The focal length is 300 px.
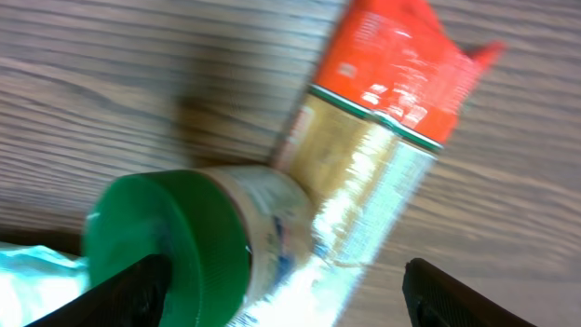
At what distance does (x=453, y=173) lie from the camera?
206 millimetres

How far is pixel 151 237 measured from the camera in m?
0.095

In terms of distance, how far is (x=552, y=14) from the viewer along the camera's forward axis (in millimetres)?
179

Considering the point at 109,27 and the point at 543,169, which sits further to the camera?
the point at 543,169

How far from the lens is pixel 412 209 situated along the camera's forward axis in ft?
0.693

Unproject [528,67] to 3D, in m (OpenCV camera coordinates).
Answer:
(0.148, -0.060, 0.188)

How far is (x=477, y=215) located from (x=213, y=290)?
0.676ft

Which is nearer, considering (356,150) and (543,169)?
(356,150)

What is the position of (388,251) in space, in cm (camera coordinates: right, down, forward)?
(7.2, 6.4, 22.1)

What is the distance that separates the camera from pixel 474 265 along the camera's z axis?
0.237m

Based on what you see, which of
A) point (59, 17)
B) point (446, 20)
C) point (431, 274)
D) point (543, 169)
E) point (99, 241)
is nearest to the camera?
point (431, 274)

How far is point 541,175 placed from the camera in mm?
217

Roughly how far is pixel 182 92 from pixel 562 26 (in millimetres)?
229

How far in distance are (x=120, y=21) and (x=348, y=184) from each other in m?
0.146

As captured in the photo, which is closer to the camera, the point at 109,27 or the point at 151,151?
the point at 109,27

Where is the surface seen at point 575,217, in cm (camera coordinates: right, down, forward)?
(22.1, 4.2, 23.5)

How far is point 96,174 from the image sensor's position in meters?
0.173

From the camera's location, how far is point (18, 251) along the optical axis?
6.34 inches

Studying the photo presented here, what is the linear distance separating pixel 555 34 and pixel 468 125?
7.1cm

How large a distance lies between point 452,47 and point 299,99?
87mm

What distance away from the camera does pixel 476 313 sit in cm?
6.1

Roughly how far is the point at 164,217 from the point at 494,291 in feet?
0.901

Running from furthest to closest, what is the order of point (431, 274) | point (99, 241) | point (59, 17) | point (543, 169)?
1. point (543, 169)
2. point (59, 17)
3. point (99, 241)
4. point (431, 274)
